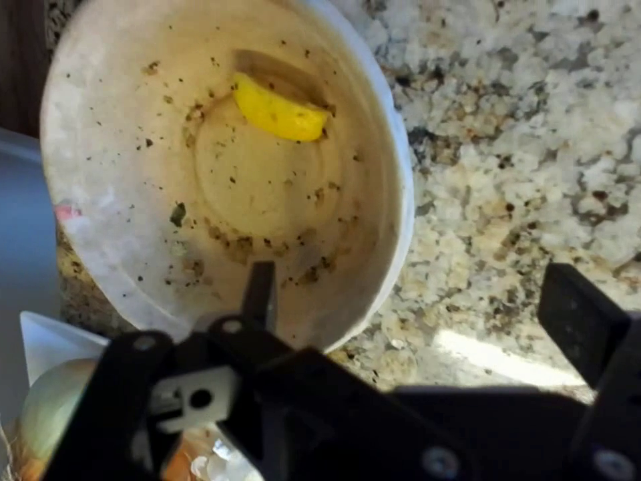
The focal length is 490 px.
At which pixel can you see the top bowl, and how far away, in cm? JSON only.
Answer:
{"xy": [256, 180], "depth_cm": 29.3}

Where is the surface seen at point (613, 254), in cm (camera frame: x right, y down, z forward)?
(14.6, 0.7, 24.4)

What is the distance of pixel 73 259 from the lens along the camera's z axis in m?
0.379

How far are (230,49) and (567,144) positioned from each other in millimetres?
180

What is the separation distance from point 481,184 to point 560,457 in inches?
7.58

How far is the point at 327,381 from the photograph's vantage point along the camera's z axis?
89mm

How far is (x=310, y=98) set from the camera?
26.4cm

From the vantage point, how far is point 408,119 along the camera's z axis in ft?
0.847

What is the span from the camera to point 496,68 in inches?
9.28

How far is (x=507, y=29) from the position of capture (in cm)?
22.9

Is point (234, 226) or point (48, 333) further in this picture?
point (48, 333)

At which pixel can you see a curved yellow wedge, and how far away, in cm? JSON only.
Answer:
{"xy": [280, 113], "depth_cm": 25.5}

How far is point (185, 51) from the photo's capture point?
270 millimetres

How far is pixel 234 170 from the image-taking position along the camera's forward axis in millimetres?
296

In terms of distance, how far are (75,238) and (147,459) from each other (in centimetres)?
23.0

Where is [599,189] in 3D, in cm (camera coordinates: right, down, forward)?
(13.5, -2.5, 23.7)

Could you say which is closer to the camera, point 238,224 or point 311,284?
point 311,284

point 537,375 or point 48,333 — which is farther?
point 48,333

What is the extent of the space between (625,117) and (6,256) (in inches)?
39.94
